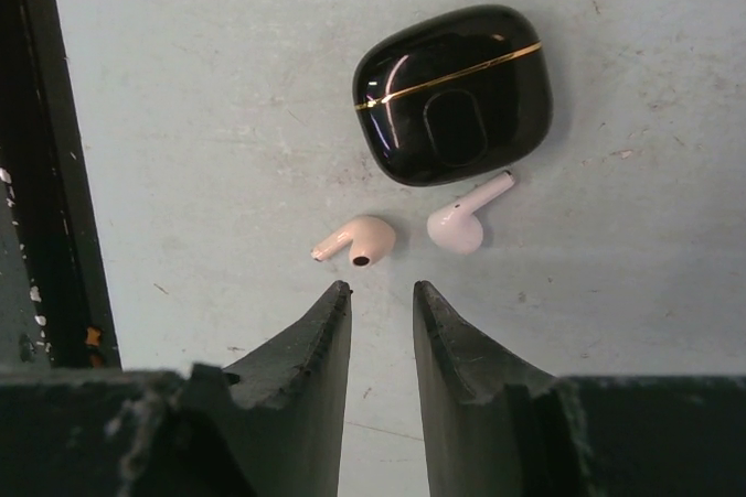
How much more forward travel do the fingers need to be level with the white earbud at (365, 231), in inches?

0.8

